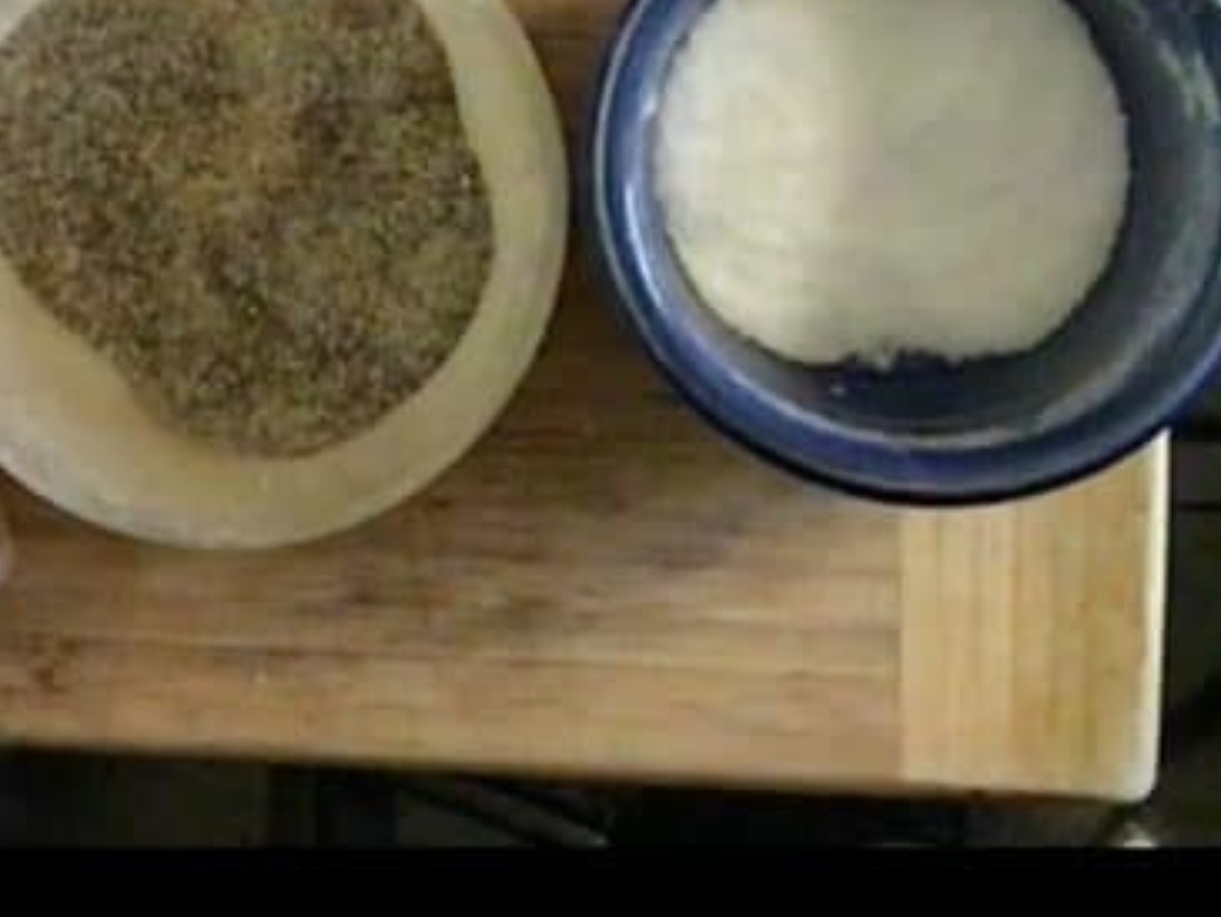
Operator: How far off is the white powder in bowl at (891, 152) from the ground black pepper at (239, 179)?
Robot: ~9.1 cm
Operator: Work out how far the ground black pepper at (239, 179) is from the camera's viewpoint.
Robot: ~69.6 cm
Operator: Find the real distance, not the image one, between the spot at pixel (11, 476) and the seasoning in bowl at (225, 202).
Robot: ~5.5 cm
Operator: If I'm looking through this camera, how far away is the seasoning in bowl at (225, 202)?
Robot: ~69.6 cm
